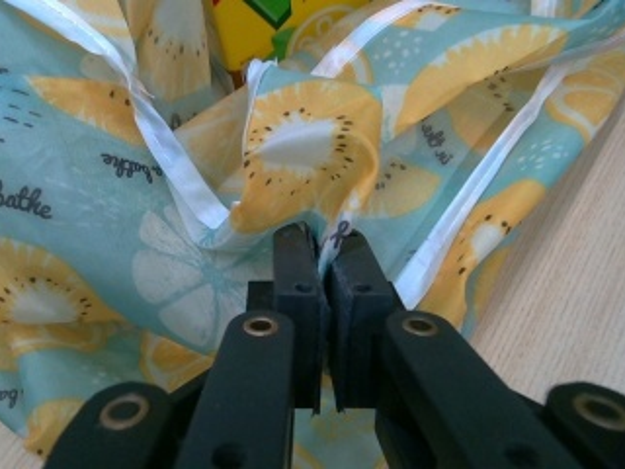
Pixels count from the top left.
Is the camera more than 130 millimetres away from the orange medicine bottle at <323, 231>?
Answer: no orange medicine bottle in this image
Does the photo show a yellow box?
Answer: yes
